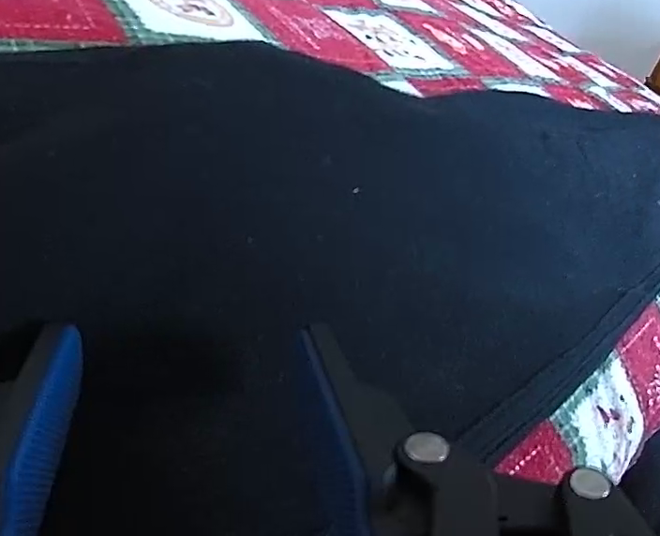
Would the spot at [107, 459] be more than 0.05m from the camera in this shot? Yep.
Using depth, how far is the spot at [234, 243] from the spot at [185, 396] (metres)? 0.044
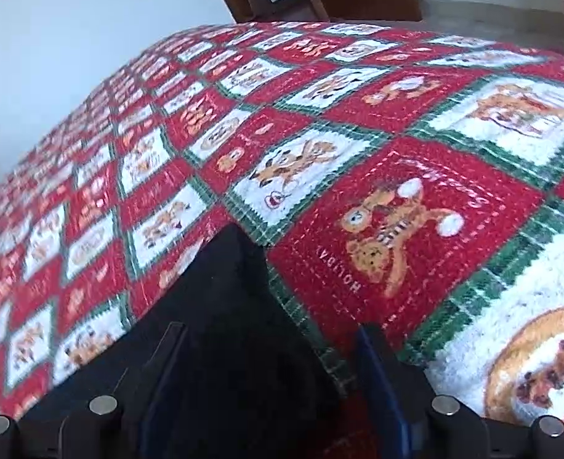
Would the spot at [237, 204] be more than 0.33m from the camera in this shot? Nope.
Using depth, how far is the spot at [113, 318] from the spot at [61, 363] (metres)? 0.059
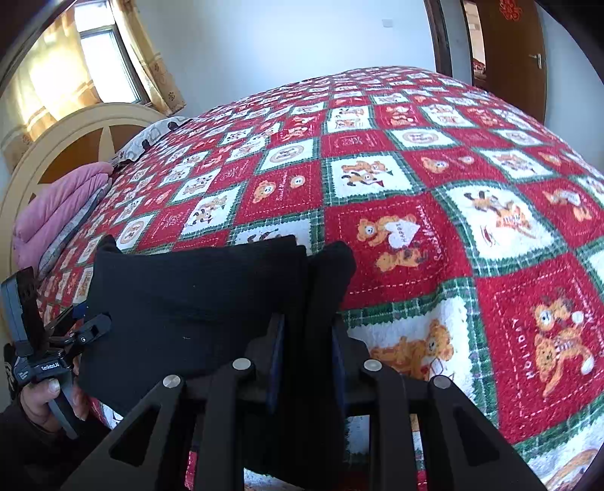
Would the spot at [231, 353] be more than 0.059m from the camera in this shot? Yep.
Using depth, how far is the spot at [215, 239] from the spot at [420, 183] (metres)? 0.207
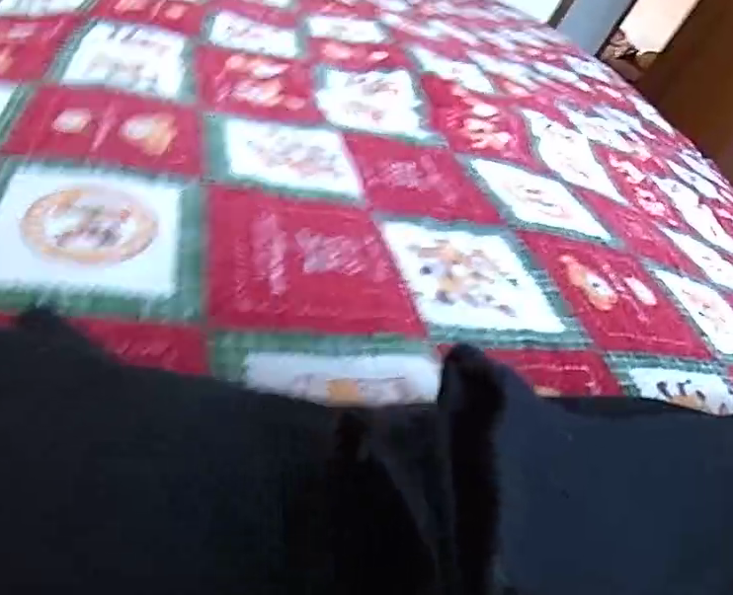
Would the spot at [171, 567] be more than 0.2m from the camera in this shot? Nope.
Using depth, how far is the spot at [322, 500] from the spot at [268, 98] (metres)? 0.314
